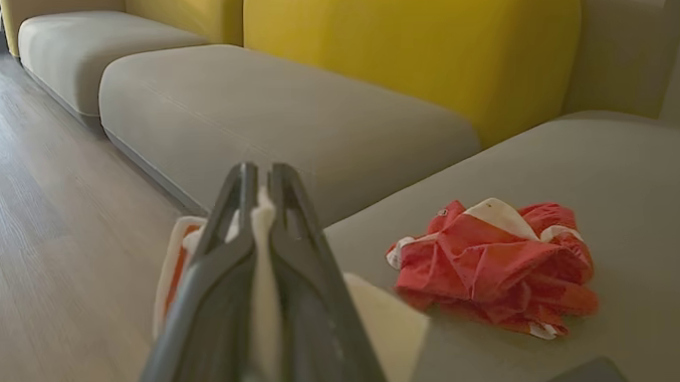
the red cloth measured width: 13 cm.
depth order the yellow backrest at x=455, y=34 vs the red cloth - farther: The yellow backrest.
